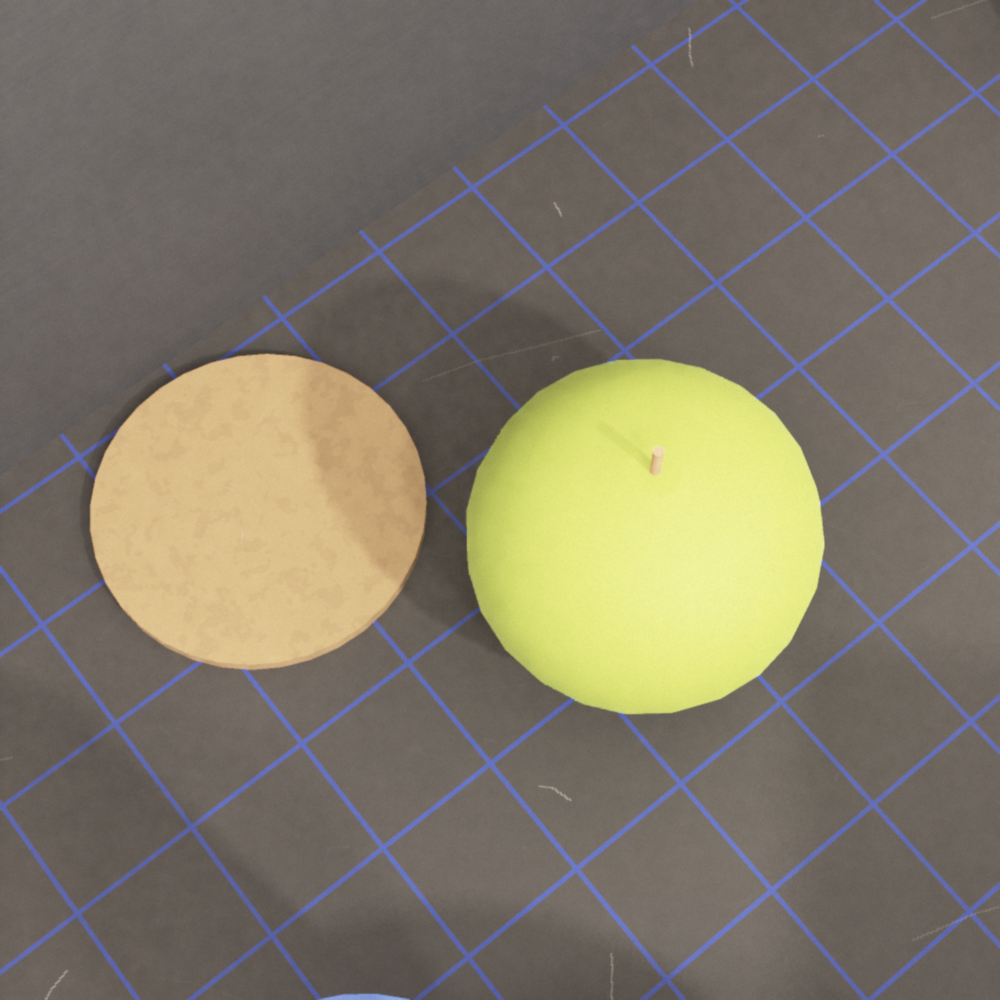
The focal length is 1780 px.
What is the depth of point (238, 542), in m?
0.45
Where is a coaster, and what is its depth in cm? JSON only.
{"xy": [259, 511], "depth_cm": 45.7}
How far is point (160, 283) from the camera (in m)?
0.45
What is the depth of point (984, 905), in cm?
42.1
